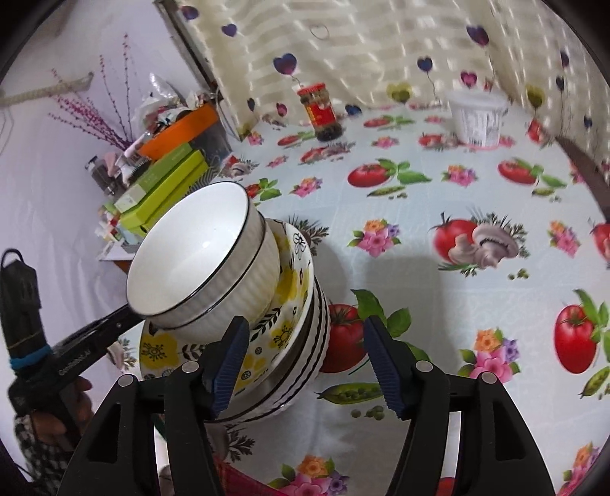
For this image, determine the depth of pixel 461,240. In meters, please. ~0.206 m
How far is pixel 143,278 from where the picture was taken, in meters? ~0.154 m
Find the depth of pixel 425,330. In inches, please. ~6.7 in
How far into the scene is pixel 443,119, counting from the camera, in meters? ~0.391 m
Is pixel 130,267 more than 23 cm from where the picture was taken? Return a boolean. false
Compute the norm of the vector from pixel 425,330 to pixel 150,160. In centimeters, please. ~87.5 cm
